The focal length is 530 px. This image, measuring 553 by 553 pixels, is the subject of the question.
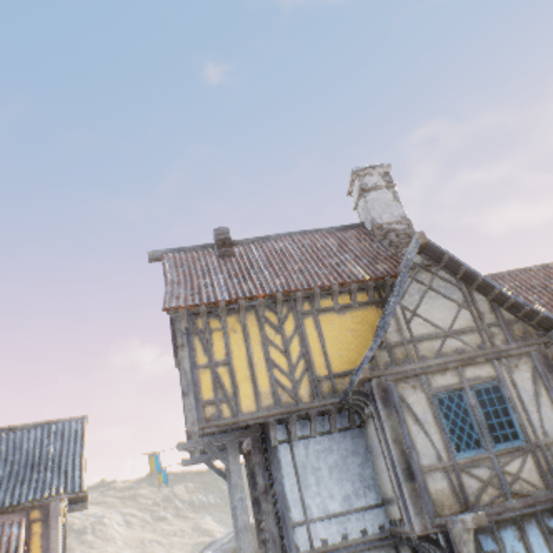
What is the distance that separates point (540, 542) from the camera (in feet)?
36.8

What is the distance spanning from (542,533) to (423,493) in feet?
7.92

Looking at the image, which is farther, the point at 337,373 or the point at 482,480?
the point at 337,373

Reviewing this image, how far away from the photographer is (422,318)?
1290 cm

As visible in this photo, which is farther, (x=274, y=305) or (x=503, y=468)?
(x=274, y=305)

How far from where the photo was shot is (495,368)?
40.8ft

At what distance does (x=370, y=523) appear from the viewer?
13.2 m

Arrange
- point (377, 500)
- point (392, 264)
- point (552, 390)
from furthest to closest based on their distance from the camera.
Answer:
point (392, 264) > point (377, 500) > point (552, 390)

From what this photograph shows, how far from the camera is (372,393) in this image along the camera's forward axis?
1238 centimetres

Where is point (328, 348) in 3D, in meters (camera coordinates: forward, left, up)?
(14.30, -1.36, -1.86)

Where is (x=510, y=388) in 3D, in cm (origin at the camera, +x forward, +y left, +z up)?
(1227, -517, -245)

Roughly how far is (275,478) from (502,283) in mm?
8840

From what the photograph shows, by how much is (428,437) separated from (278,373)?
389 cm

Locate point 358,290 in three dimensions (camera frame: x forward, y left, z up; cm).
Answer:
(1514, -230, -37)

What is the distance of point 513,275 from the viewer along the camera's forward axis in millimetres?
16955

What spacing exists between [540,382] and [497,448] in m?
1.88

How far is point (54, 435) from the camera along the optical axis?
68.6 ft

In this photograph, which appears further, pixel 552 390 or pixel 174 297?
pixel 174 297

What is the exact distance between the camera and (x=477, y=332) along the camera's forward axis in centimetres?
1283

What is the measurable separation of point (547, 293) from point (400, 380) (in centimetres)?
644

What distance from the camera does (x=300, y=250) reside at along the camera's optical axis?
55.4 ft

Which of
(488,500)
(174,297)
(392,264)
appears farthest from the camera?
(392,264)

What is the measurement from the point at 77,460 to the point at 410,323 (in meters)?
13.7
